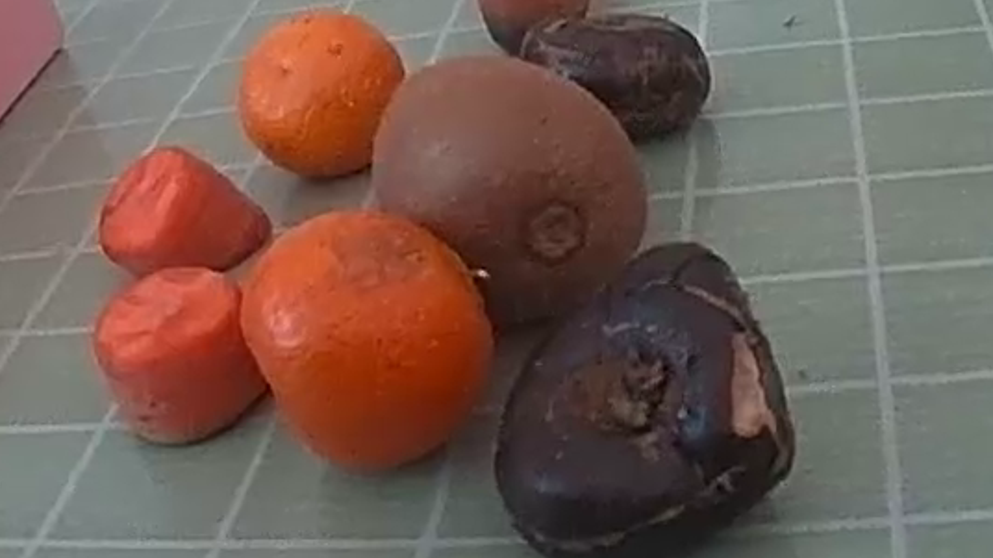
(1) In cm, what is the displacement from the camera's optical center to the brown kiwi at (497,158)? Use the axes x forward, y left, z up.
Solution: (23.5, 0.3, 2.3)
